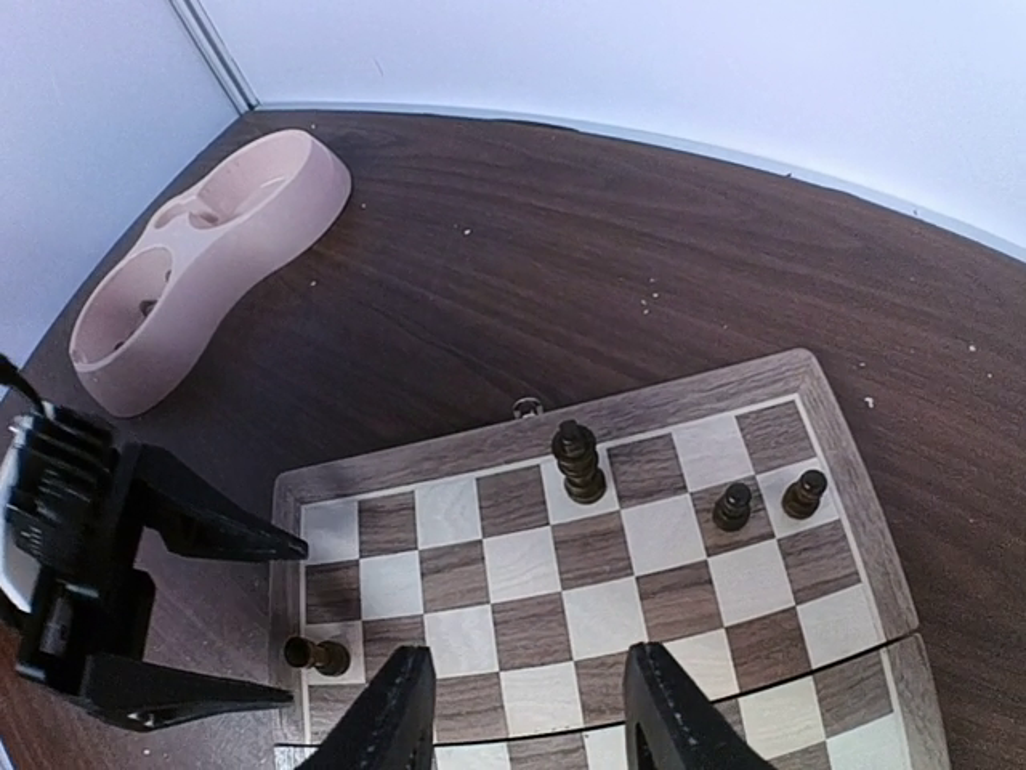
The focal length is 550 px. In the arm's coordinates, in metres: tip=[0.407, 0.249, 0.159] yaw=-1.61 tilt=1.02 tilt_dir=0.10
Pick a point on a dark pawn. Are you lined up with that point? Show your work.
Dark pawn: at (574, 449)
Spot straight below the gripper: (597, 687)
Gap right in the picture: about 0.002 m
Gap up in the picture: about 0.081 m
Picture right, in the arm's axes = (cos(yaw), sin(yaw)) = (cos(-1.61), sin(-1.61)) = (-0.039, -0.999)
Picture up, in the arm's axes = (-sin(yaw), cos(yaw)) = (0.999, -0.039)
Move = gap right * picture right + gap up * picture up = 0.002 * (-0.039, -0.999) + 0.081 * (0.999, -0.039) = (0.081, -0.005) m
Goal = tip + move = (0.407, 0.249) + (0.081, -0.005) = (0.488, 0.244) m
Length of the move = sqrt(0.081^2 + (-0.005)^2) = 0.081 m
Lined up (within 0.02 m)? 0.081 >= 0.02, so no
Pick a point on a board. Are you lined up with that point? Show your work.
Board: at (454, 546)
Spot straight below the gripper: (597, 687)
Gap right in the picture: about -0.061 m
Gap up in the picture: about 0.064 m
Picture right, in the arm's axes = (cos(yaw), sin(yaw)) = (cos(-1.61), sin(-1.61)) = (-0.039, -0.999)
Picture up, in the arm's axes = (-sin(yaw), cos(yaw)) = (0.999, -0.039)
Move = gap right * picture right + gap up * picture up = -0.061 * (-0.039, -0.999) + 0.064 * (0.999, -0.039) = (0.066, 0.058) m
Goal = tip + move = (0.407, 0.249) + (0.066, 0.058) = (0.473, 0.307) m
Length of the move = sqrt(0.066^2 + 0.058^2) = 0.088 m
Lined up (within 0.02 m)? 0.088 >= 0.02, so no
